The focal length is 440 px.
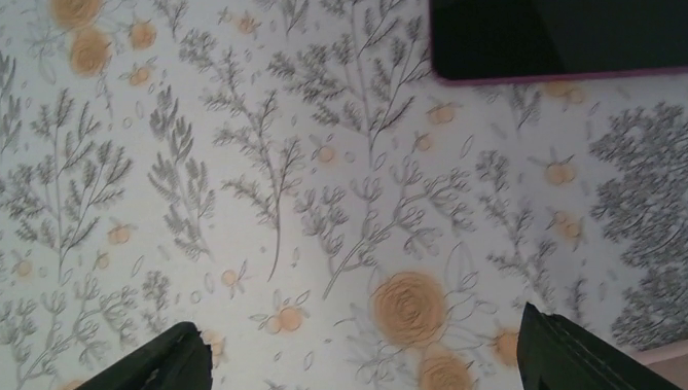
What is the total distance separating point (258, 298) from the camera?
0.820 ft

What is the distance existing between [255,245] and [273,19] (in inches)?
5.33

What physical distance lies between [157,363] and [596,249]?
21.3 centimetres

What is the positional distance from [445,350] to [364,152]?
0.11 metres

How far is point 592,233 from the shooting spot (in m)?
0.22

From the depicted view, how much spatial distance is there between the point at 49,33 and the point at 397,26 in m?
0.23

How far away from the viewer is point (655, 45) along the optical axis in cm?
21.3

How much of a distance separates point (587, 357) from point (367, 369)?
17.8cm

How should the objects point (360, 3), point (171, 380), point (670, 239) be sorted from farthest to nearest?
1. point (360, 3)
2. point (670, 239)
3. point (171, 380)

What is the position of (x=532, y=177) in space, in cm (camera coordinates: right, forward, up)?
(9.9, 22.7, 0.9)

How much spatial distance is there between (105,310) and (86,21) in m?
0.19

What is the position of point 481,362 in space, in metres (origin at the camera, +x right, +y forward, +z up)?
(0.070, 0.223, -0.086)

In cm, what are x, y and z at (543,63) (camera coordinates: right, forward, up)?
(10.4, 22.4, 6.9)

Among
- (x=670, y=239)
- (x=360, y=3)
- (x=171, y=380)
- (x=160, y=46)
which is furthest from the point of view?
(x=160, y=46)

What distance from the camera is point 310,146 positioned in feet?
0.83

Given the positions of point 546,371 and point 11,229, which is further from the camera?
point 11,229

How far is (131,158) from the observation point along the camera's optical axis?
0.902 ft

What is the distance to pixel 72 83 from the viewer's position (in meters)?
0.29

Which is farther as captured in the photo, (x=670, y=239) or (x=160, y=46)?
(x=160, y=46)

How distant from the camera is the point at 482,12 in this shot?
234 millimetres

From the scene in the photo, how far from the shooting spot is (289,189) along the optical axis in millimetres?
253

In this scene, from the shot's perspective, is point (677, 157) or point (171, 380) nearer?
point (171, 380)

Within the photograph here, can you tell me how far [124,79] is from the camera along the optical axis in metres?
0.28
